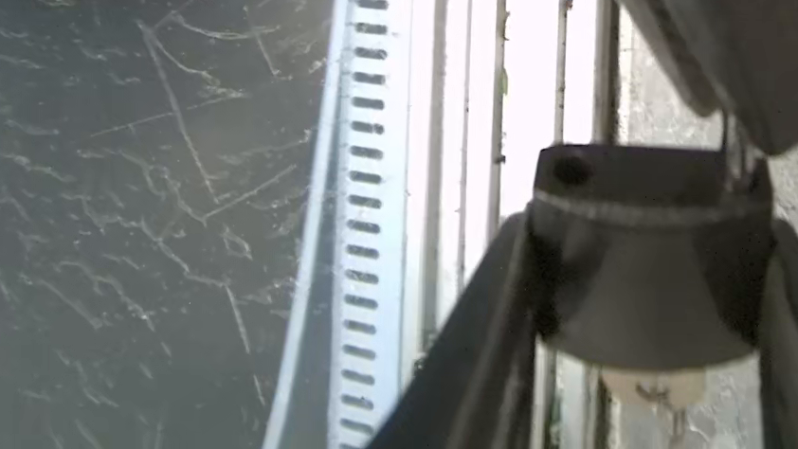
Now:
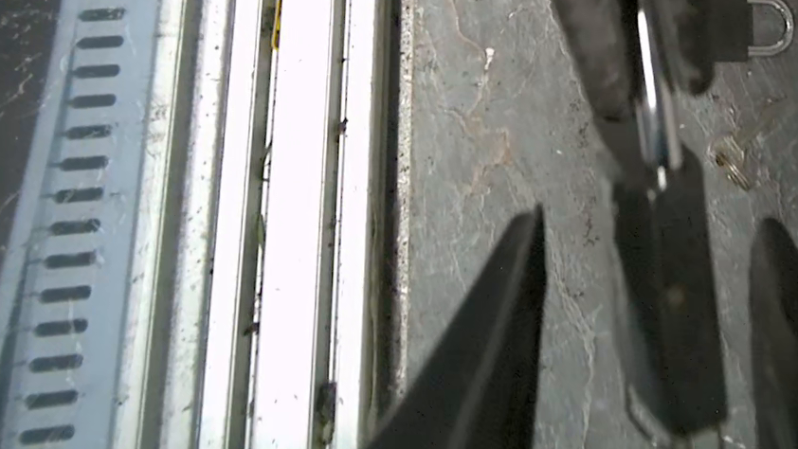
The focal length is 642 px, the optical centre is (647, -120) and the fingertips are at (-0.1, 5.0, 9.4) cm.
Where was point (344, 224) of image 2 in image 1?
[571, 88]
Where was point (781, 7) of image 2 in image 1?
out of view
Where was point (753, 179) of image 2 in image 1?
out of view
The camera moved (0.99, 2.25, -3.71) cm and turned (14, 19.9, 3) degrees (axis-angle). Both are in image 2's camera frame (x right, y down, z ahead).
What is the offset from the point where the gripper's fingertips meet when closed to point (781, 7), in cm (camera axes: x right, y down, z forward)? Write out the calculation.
In image 1: out of view, so can't triangulate
Depth by eye ≈ 29.7 cm
Right of the camera ≈ 6.2 cm
Down from the camera ≈ 5.5 cm
From the fingertips = (right, down, depth) - fingertips = (6.2, 5.5, 29.7) - (-0.1, 5.0, 9.4) = (6.3, 0.5, 20.3) cm
Between the fingers? no
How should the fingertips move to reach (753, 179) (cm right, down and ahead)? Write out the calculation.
In image 1: out of view, so can't triangulate
Depth by eye ≈ 28.5 cm
Right of the camera ≈ 4.7 cm
Down from the camera ≈ 12.5 cm
From the fingertips = (right, down, depth) - fingertips = (4.7, 12.5, 28.5) - (-0.1, 5.0, 9.4) = (4.8, 7.5, 19.1) cm
Between the fingers? no
